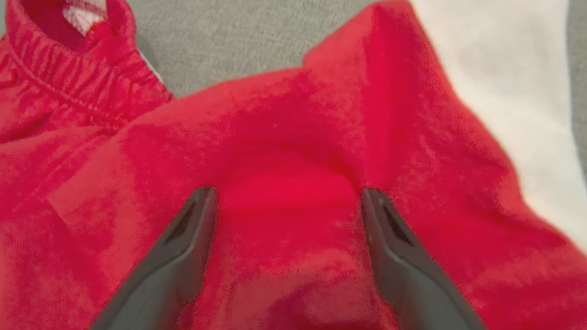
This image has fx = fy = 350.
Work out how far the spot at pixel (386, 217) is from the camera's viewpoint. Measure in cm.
about 9.2 centimetres
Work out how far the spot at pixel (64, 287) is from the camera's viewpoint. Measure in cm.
about 8.9 centimetres
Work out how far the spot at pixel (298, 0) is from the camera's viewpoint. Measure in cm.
about 16.9 centimetres
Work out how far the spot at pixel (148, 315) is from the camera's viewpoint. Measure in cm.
about 6.5 centimetres
